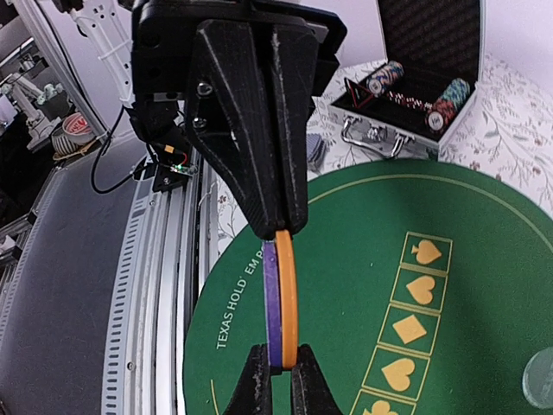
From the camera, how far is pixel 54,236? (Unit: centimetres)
51.6
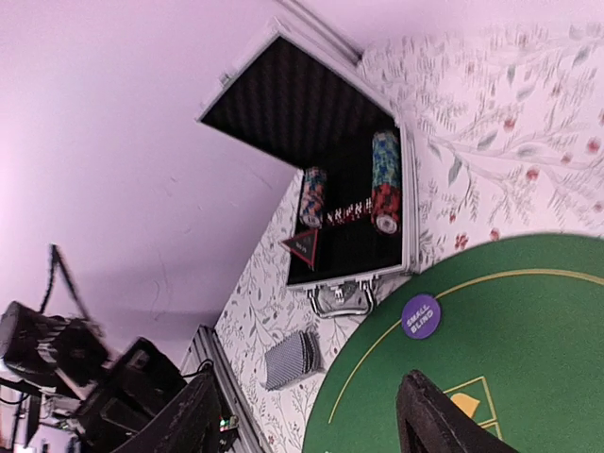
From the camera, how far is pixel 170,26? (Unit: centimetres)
48.9
